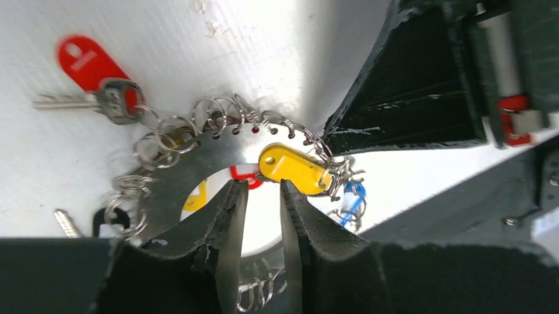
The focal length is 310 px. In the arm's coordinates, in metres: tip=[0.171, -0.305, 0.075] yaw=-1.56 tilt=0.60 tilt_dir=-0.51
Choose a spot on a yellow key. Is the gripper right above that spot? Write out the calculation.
Yellow key: pixel (284, 164)
Spot straight below the gripper: (242, 156)
Error right in the image ≈ 0.024 m
Error up in the image ≈ -0.005 m
Image right, in the arm's axes = (cos(yaw), sin(yaw)) = (cos(-1.56), sin(-1.56)) = (0.011, -1.000)
Image up, in the arm's axes = (-sin(yaw), cos(yaw)) = (1.000, 0.011)
Move = error right * image right + error up * image up = 0.024 * (0.011, -1.000) + (-0.005) * (1.000, 0.011) = (-0.005, -0.024) m
Target = tip + move = (0.171, -0.305) + (-0.005, -0.024) = (0.166, -0.329) m
Distance to move = sqrt((-0.005)^2 + (-0.024)^2) = 0.025 m
Lined up (within 0.02 m)? 0.025 >= 0.02, so no
